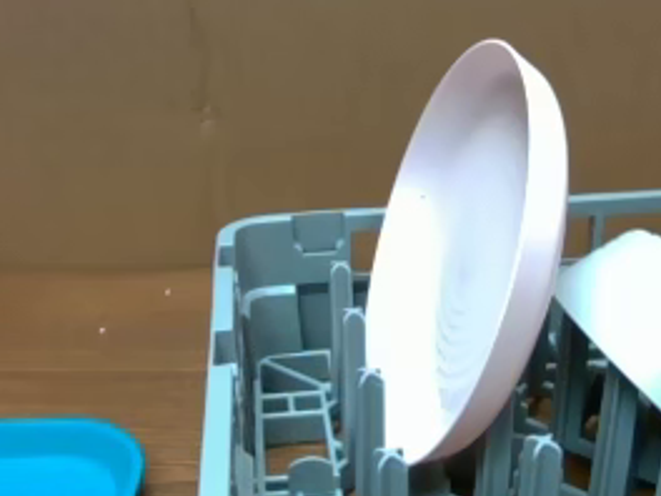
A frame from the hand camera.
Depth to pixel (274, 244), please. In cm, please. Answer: About 45.6 cm from the camera.
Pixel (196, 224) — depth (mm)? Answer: Around 633 mm.
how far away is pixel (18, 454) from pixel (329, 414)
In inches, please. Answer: Just about 6.4 in.
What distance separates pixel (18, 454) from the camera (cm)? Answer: Somewhere near 41.9 cm.
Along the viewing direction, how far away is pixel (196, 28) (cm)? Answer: The camera is 57.7 cm from pixel (196, 28).
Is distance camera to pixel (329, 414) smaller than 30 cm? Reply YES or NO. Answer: NO
